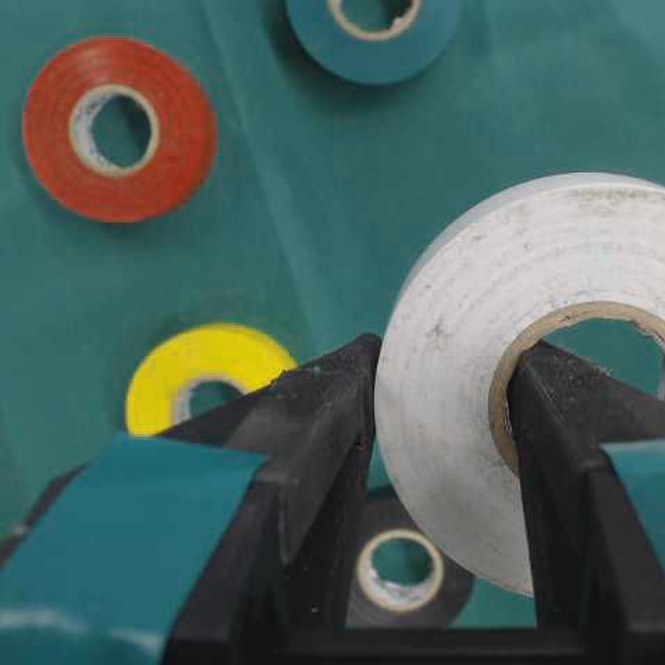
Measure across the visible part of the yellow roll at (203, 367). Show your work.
Real size ≈ 6.8 cm
Opposite edges: (125, 402), (270, 338)
Size in the image = √((270 - 125)² + (402 - 338)²) = 158 px
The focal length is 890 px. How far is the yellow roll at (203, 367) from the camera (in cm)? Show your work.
Distance = focal length · real size / size in the image = 890 · 6.8 / 158 = 38.3 cm
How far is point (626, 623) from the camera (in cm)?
7.2
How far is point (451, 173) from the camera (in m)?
0.388
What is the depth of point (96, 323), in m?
0.396
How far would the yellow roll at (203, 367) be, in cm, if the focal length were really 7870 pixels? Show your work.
Distance = focal length · real size / size in the image = 7870 · 6.8 / 158 = 338.7 cm
